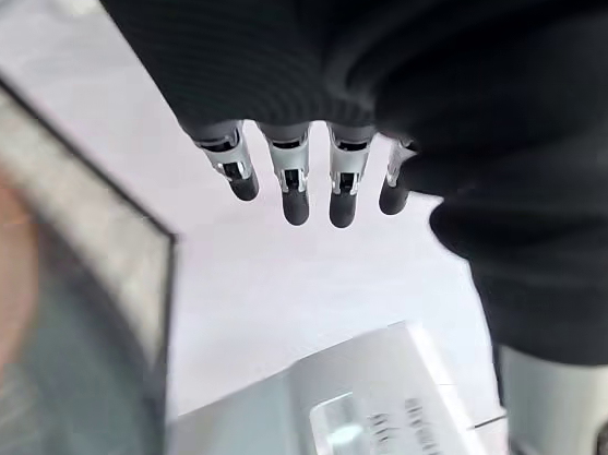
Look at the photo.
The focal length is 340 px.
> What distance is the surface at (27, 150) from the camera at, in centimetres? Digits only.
92.8
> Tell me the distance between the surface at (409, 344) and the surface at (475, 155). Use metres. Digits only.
0.262
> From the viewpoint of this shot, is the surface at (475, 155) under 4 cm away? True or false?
false
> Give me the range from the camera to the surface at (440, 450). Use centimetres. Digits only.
23.0
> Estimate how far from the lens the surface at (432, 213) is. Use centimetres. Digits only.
8.9
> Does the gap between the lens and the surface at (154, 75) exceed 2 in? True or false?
true
